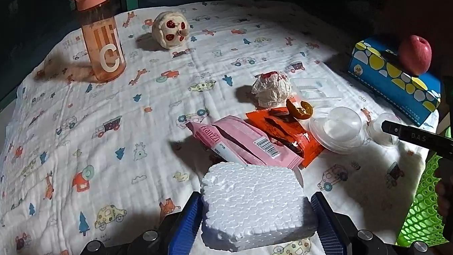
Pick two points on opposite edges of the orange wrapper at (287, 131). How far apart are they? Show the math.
Physical size ≈ 10.1 cm
Edge pixels: (261, 109), (317, 156)
Size in pixels = √((317 − 261)² + (156 − 109)²) = 73 px
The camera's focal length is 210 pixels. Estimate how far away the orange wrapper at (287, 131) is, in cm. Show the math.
Depth = focal length × physical size ÷ size in pixels = 210 × 10.1 ÷ 73 = 29.1 cm
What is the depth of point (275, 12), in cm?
61.6
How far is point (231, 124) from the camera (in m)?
0.247
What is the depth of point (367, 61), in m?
0.365
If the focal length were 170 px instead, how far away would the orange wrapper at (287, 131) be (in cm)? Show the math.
Depth = focal length × physical size ÷ size in pixels = 170 × 10.1 ÷ 73 = 23.5 cm
